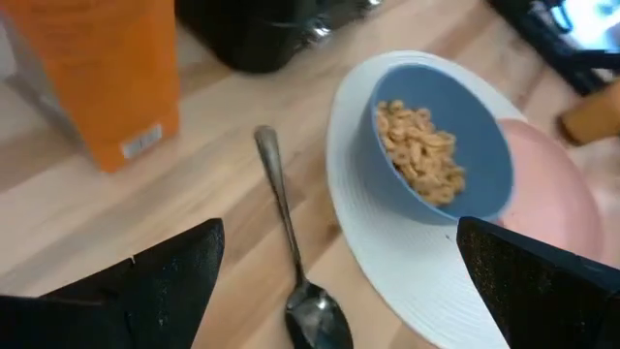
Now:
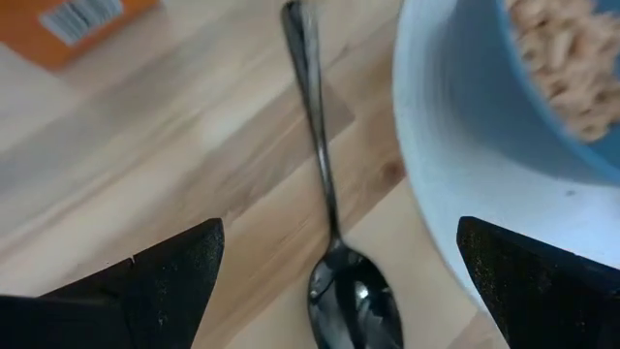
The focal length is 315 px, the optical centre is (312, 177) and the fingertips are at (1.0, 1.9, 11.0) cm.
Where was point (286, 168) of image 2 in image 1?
[264, 231]
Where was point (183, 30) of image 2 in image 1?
[193, 147]
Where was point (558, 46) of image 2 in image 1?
[415, 150]
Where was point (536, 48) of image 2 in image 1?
[404, 152]
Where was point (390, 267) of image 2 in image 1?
[339, 295]
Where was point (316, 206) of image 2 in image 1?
[285, 256]
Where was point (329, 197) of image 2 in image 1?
[293, 248]
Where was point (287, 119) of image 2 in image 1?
[262, 199]
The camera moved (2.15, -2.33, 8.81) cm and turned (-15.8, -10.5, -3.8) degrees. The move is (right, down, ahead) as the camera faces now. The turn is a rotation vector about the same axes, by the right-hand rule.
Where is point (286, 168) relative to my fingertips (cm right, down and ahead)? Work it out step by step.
Match in image 1: (264, 231)
Lens distortion: small
With the camera's turn undone = (264, 231) rotated by (15.8, 10.5, 3.8) degrees = (322, 142)
Shift in x = 322 - 286 = 36 px
Pixels from centre = 322 - 312 = 10 px
Depth = (focal length * move right - pixels from centre * move ahead) / shift = (315 * 2.15 - 10 * 8.81) / 36 = (677.25 - 88.1) / 36 = 589.15 / 36 = 16.4 cm
Right of the camera = (x - centre x) * depth / focal length = (286 - 312) * 16.4 / 315 = -1.4 cm
Down from the camera = (y - centre y) * depth / focal length = (168 - 177) * 16.4 / 315 = -0.5 cm
From the fingertips = (right, down, depth) - fingertips = (-1.4, -0.5, 16.4) - (1.0, 1.9, 11.0) = (-2.4, -2.4, 5.4) cm
Between the fingers? no
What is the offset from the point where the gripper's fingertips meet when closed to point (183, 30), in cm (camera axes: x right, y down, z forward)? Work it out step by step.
Match in image 1: (193, 147)
Lens distortion: small
With the camera's turn undone = (193, 147) rotated by (15.8, 10.5, 3.8) degrees = (255, 52)
Shift in x = 255 - 183 = 72 px
Pixels from centre = 255 - 312 = -57 px
Depth = (focal length * move right - pixels from centre * move ahead) / shift = (315 * 2.15 - (-57) * 8.81) / 72 = (677.25 - (-502.17)) / 72 = 1179.42 / 72 = 16.4 cm
Right of the camera = (x - centre x) * depth / focal length = (183 - 312) * 16.4 / 315 = -6.7 cm
Down from the camera = (y - centre y) * depth / focal length = (30 - 177) * 16.4 / 315 = -7.7 cm
From the fingertips = (right, down, depth) - fingertips = (-6.7, -7.7, 16.4) - (1.0, 1.9, 11.0) = (-7.7, -9.6, 5.4) cm
Between the fingers? no
